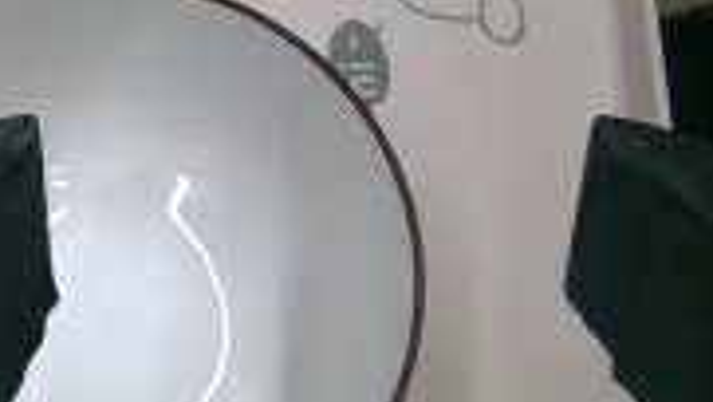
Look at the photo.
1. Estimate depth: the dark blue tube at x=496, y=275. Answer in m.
This image doesn't seem to have a dark blue tube in it.
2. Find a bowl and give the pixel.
x=210, y=333
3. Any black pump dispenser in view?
no
